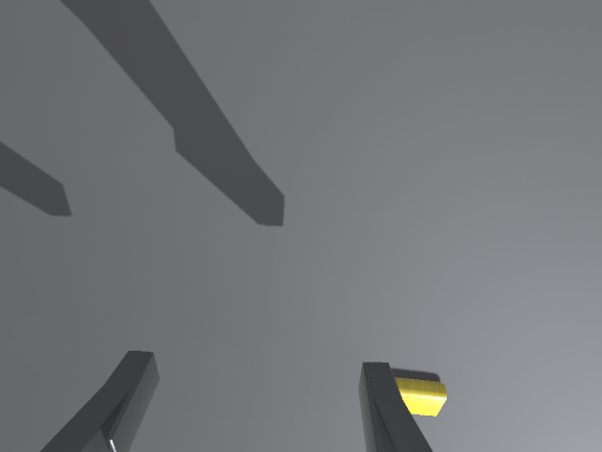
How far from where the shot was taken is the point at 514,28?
122 mm

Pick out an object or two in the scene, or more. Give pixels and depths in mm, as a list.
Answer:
- plug [422,396]: 214 mm

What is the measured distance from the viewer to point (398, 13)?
0.12 m

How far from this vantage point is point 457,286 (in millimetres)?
183

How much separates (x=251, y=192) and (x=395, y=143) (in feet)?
0.21

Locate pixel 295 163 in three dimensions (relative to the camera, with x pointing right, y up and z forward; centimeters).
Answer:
(-0.2, 2.7, 15.0)

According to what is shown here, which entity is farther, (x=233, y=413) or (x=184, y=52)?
(x=233, y=413)

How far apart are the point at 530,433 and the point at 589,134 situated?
0.22 meters

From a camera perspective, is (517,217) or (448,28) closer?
(448,28)

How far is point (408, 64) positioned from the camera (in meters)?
0.13

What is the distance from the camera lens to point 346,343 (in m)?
0.21

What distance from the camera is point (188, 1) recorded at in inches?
4.74

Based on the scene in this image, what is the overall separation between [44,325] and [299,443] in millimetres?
192

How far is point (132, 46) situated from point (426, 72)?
10.8 centimetres

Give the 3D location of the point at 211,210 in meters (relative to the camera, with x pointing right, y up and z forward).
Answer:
(-0.041, 0.007, 0.163)

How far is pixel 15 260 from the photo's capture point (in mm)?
181

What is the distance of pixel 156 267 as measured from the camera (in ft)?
0.59

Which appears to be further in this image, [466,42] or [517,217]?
[517,217]
